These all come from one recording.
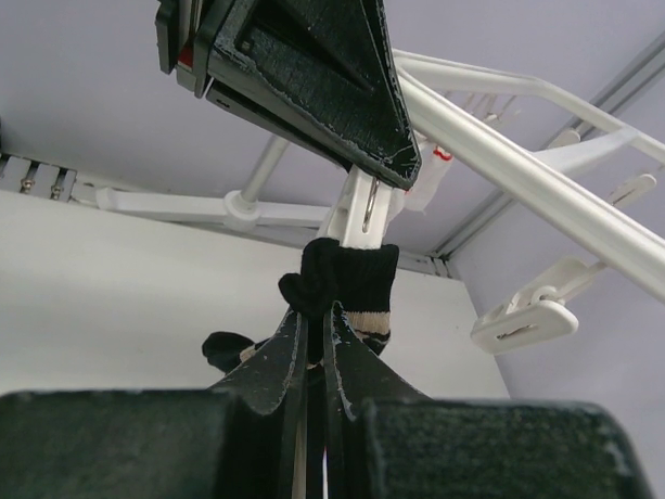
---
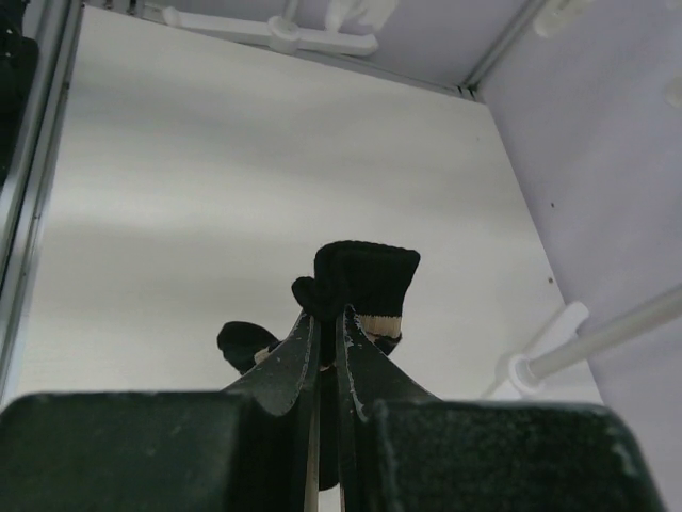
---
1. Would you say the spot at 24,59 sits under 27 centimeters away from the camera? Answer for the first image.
no
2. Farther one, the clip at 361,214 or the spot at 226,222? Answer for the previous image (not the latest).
The spot at 226,222, it's more distant.
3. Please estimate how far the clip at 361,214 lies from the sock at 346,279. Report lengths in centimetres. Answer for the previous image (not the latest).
My estimate is 2.4 centimeters.
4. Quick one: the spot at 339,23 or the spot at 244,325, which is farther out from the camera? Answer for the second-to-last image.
The spot at 244,325 is further away.
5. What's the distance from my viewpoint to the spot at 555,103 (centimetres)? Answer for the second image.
70.0 centimeters from the camera.
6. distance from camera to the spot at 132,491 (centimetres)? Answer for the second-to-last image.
Roughly 2.9 centimeters.
